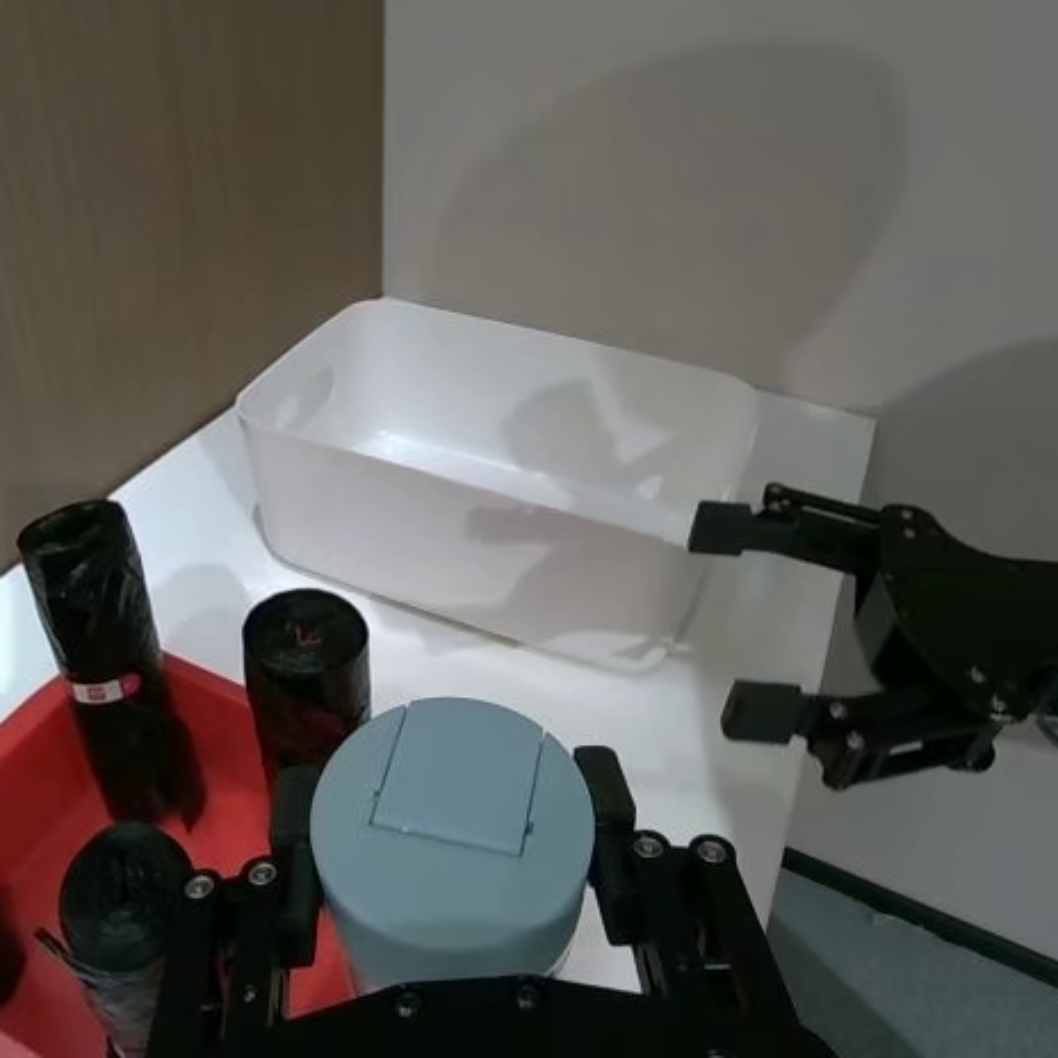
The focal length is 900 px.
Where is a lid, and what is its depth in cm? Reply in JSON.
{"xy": [450, 808], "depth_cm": 16.3}
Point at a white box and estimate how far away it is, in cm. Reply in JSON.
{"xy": [548, 532], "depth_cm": 48.1}
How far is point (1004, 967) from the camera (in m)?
1.015
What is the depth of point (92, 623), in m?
0.372
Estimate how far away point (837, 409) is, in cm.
79.6
